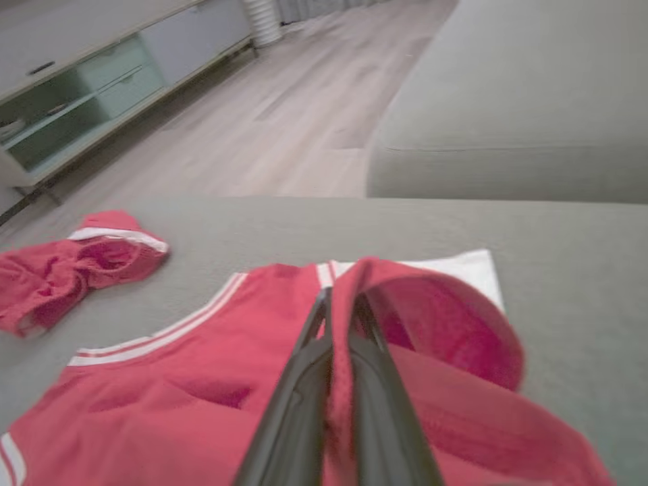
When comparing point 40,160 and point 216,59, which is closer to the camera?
point 40,160

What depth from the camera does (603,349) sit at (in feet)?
0.557

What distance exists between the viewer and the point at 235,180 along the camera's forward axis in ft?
4.442

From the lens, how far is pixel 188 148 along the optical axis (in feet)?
5.813

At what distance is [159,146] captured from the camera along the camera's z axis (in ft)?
6.339

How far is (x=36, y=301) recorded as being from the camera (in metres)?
0.336

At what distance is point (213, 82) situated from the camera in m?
2.663

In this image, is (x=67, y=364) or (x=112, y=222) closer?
(x=67, y=364)

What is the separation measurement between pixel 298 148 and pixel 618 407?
134.8 centimetres

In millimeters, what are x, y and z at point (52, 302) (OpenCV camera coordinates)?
(-283, 62, 345)

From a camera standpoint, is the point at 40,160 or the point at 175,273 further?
the point at 40,160

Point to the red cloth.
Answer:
(445, 337)

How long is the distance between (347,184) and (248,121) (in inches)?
37.39

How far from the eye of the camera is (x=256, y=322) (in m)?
0.244

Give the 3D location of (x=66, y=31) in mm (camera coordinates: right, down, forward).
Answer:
(-1480, -1217, 1986)

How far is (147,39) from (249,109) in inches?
29.38

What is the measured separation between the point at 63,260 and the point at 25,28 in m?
2.231

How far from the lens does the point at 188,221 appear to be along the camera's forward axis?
43.1cm
